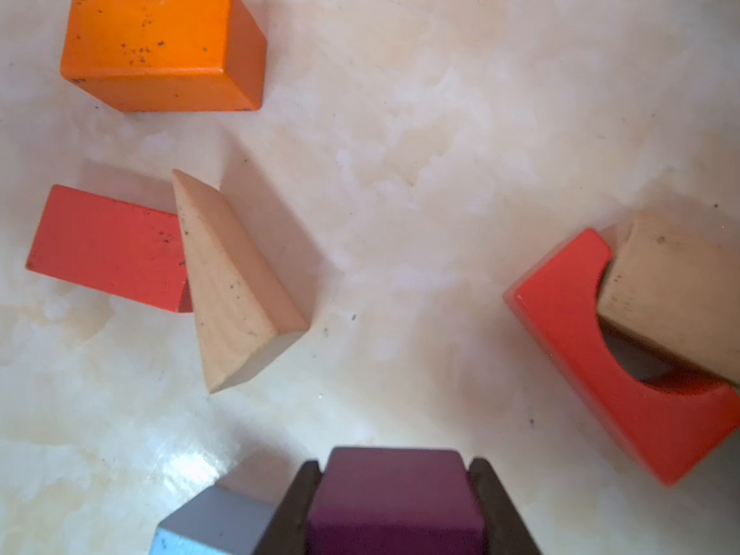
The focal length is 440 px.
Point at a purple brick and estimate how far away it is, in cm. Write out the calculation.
Position in the image: (397, 532)
Opposite edges: (308, 545), (485, 545)
Size in the image = 485 - 308 = 177 px
Real size: about 2.8 cm
Depth = focal length * real size / size in the image = 440 * 2.8 / 177 = 7.0 cm
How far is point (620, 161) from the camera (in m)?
0.150
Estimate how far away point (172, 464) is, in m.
0.151
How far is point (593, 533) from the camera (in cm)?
13.4
